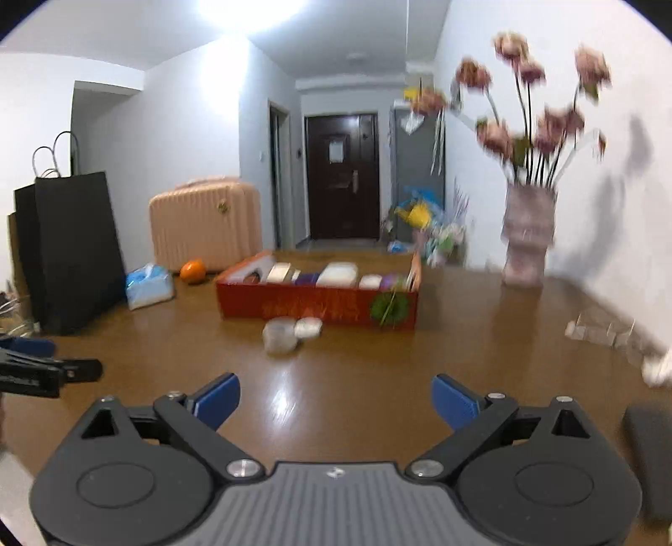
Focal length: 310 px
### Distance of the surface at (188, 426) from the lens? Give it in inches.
2.9

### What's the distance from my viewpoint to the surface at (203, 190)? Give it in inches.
27.7

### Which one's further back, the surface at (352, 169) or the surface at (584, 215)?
surface at (352, 169)

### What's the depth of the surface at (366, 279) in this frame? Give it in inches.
25.0

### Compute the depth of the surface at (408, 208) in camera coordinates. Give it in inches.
113.7

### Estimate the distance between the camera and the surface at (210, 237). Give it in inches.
29.4

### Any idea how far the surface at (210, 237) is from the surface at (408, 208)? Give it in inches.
97.8

